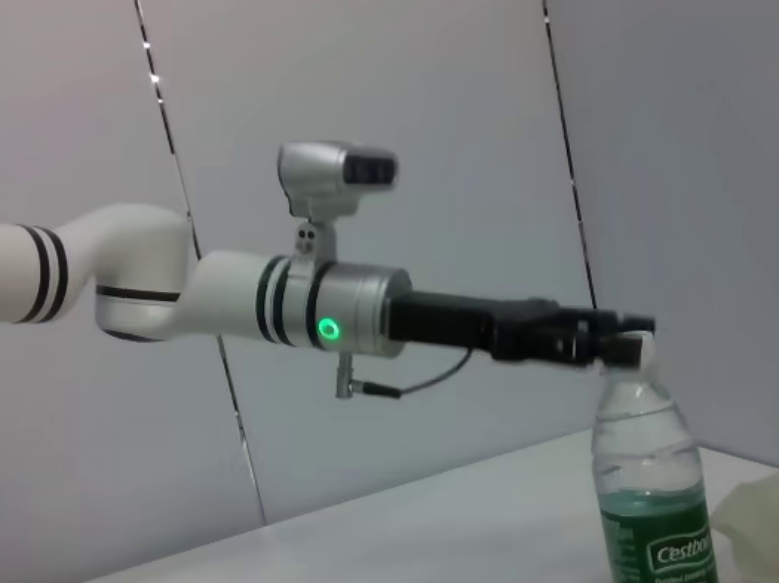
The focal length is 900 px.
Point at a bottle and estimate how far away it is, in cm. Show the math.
Location: (649, 470)
Edge pixels: (597, 500), (702, 485)
Size in pixels = sqrt((702 - 597)^2 + (500 - 485)^2) = 106 px
True size ≈ 5.8 cm
Depth = focal length * true size / size in pixels = 900 * 5.8 / 106 = 49.2 cm
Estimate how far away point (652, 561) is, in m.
0.50
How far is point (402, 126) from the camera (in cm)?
91.3
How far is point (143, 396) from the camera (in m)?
0.88
